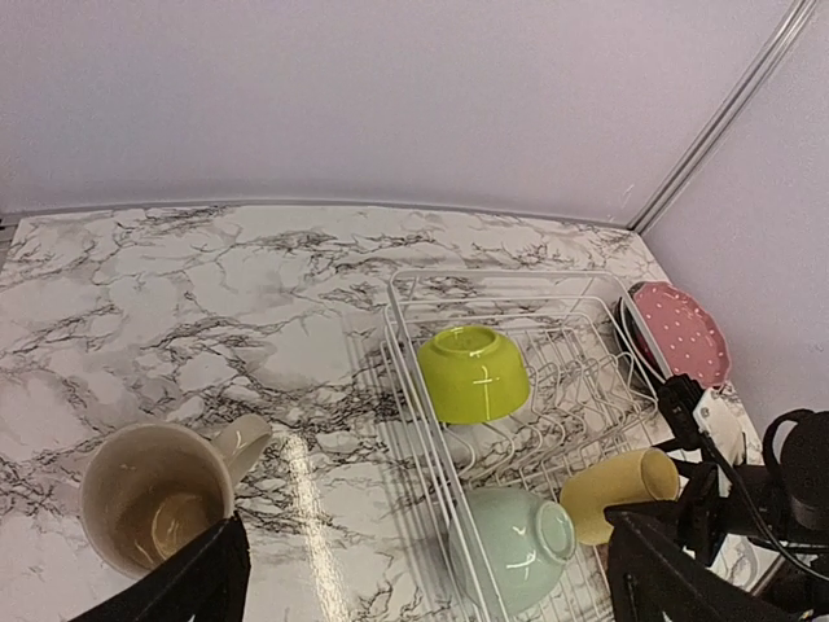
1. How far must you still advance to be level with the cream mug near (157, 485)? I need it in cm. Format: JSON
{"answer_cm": 13}
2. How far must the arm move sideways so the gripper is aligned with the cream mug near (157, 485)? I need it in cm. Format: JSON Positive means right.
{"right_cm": -20}
